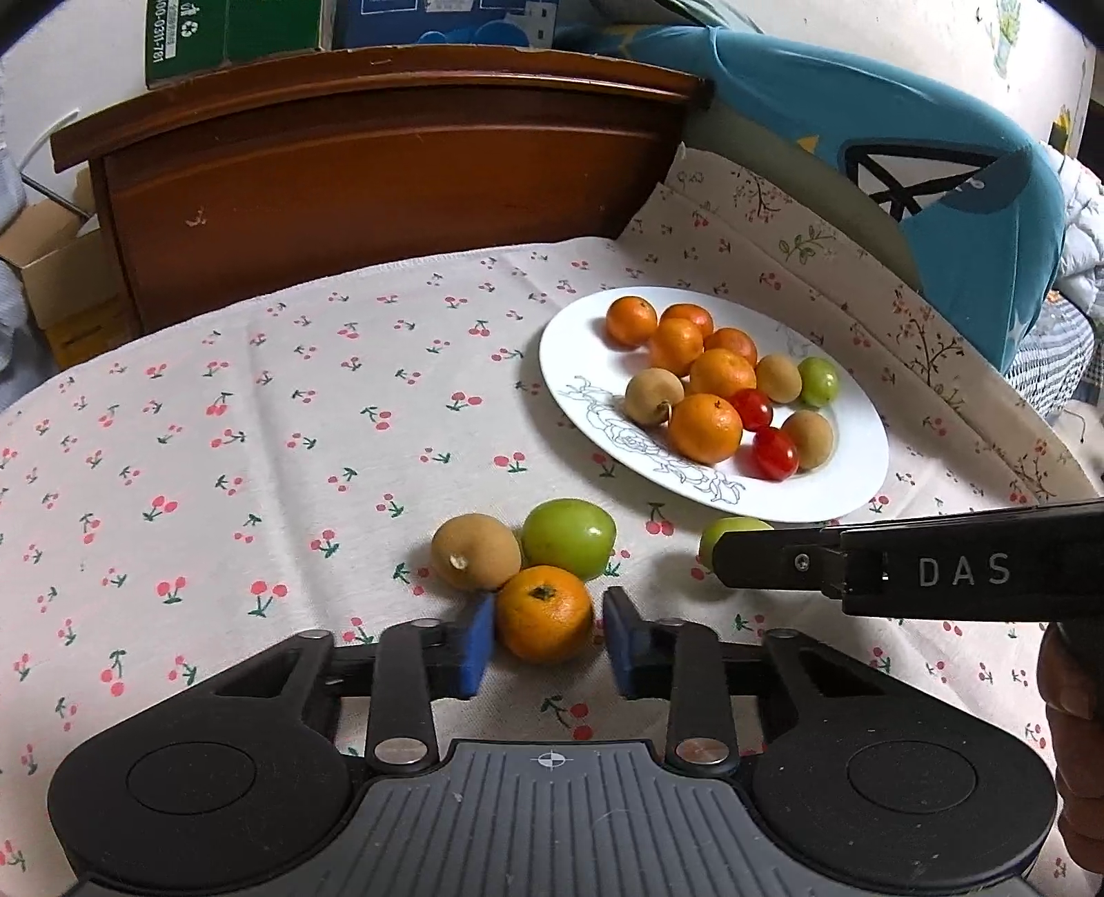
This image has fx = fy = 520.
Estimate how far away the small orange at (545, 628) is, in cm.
16.3
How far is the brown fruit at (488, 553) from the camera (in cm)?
17.7
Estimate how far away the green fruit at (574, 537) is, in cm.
18.3
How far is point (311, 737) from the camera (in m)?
0.061
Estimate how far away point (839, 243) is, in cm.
28.4
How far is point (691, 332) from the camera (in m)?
0.262
